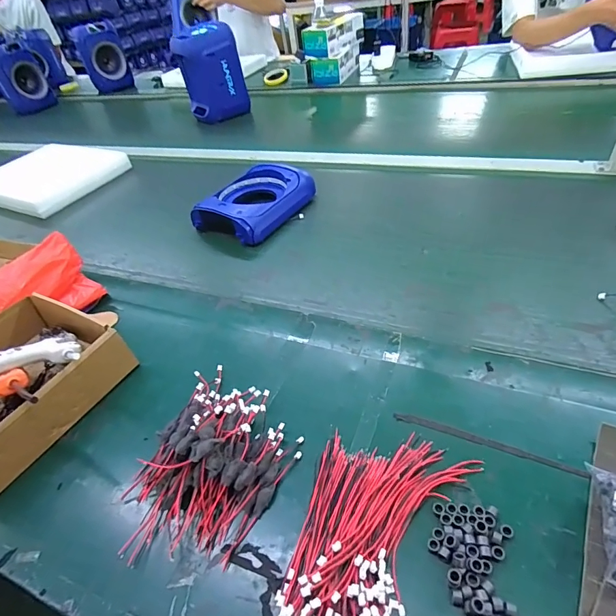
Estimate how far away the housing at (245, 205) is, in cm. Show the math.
Endpoints: (202, 232), (298, 168)
Physical size ≈ 23.8 cm
Apparent size = √((298 - 202)² + (232 - 168)²) = 115 px
Focal length ≈ 400 px
Distance from the camera = focal length × physical size / apparent size = 400 × 23.8 / 115 = 82.8 cm
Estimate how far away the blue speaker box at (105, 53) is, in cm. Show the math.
Endpoints: (88, 23), (114, 93)
Physical size ≈ 27.2 cm
Apparent size = √((114 - 88)² + (93 - 23)²) = 75 px
Distance from the camera = focal length × physical size / apparent size = 400 × 27.2 / 75 = 145.1 cm
